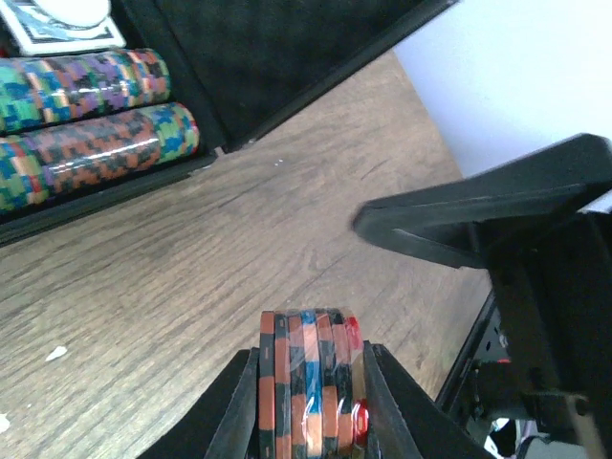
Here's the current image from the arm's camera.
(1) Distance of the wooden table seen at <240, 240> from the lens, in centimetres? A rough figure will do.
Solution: Maybe 32 centimetres.
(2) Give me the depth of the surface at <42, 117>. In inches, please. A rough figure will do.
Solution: Around 9 inches.
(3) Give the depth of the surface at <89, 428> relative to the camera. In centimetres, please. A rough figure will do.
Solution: The camera is 22 centimetres from the surface at <89, 428>.
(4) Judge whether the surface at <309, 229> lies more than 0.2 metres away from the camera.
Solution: Yep
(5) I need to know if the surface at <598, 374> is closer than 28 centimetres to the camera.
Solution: Yep
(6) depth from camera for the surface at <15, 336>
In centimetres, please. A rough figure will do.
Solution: It's about 21 centimetres away.
